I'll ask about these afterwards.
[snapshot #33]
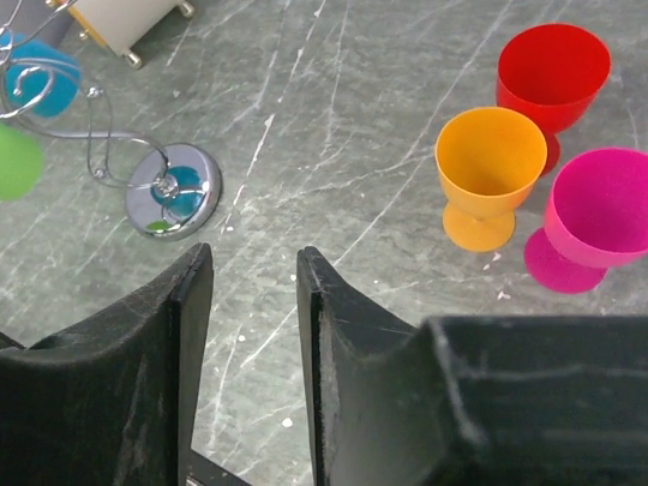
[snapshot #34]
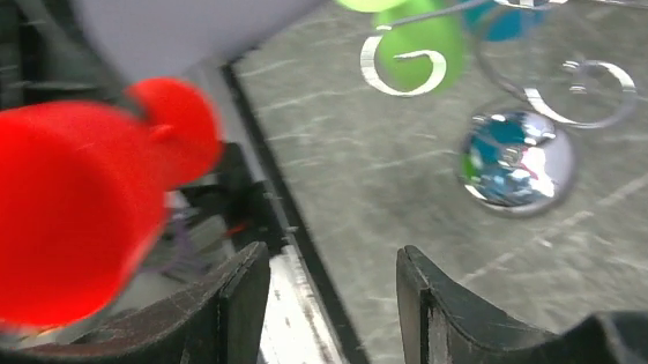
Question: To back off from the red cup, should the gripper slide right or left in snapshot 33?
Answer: left

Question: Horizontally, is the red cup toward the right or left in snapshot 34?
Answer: left

